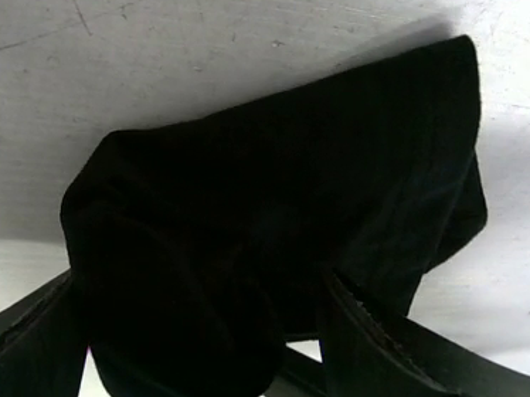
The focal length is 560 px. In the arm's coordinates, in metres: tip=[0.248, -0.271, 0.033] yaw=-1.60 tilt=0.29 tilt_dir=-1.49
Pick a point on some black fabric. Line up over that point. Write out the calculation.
Black fabric: at (201, 223)
Going straight down, the gripper lands at: (206, 276)
Error right in the image ≈ 0.000 m
Error up in the image ≈ 0.018 m
Image right, in the arm's axes = (cos(yaw), sin(yaw)) = (cos(-1.60), sin(-1.60)) = (-0.029, -1.000)
Image up, in the arm's axes = (-sin(yaw), cos(yaw)) = (1.000, -0.029)
Move = error right × image right + error up × image up = 0.000 × (-0.029, -1.000) + 0.018 × (1.000, -0.029) = (0.018, -0.001) m
New position = tip + move = (0.248, -0.271) + (0.018, -0.001) = (0.266, -0.272) m
Length of the move = √(0.018² + (-0.001)²) = 0.018 m
Already lined up (within 0.02 m)? 0.018 < 0.02, so yes
